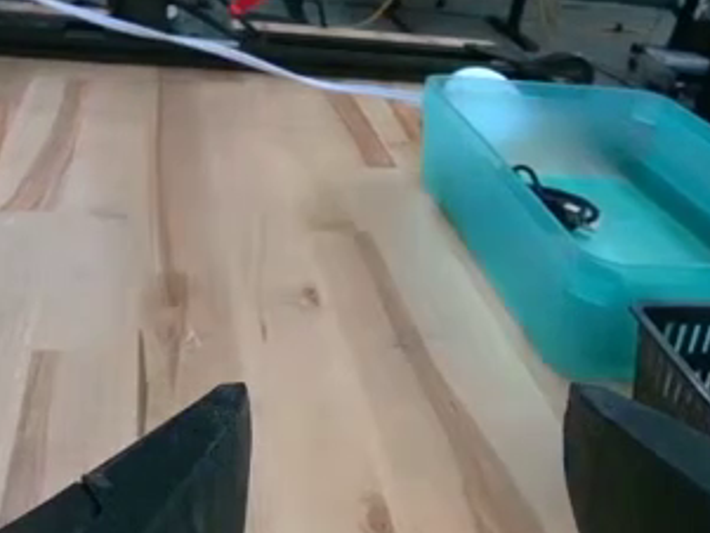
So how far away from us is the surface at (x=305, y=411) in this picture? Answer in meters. 0.314 m.
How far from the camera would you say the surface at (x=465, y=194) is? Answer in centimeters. 45.8 cm.
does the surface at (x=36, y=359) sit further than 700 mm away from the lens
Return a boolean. False
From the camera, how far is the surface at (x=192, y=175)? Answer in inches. 19.2 in.
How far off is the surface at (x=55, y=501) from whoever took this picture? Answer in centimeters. 7.0 cm.
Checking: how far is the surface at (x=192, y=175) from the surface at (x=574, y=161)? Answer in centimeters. 28.5 cm.
